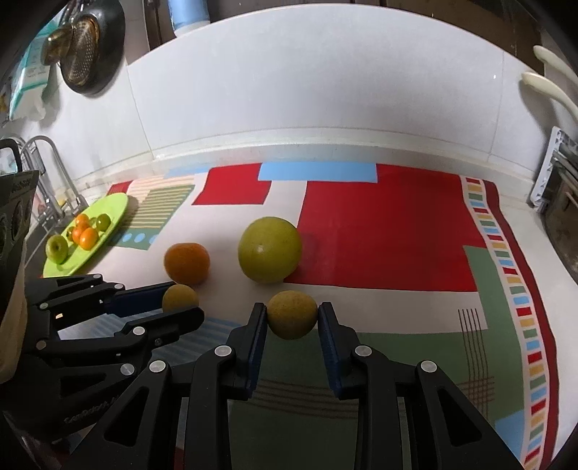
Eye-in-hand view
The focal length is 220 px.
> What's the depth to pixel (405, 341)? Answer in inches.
Approx. 5.1 inches
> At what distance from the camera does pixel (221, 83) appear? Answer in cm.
Approx. 23.7 centimetres
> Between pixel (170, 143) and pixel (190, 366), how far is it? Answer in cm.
Approx. 38.0 centimetres
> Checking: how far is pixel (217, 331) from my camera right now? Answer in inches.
Approx. 5.9 inches
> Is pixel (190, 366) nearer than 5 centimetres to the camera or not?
No
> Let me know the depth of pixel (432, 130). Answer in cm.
Approx. 23.1 centimetres
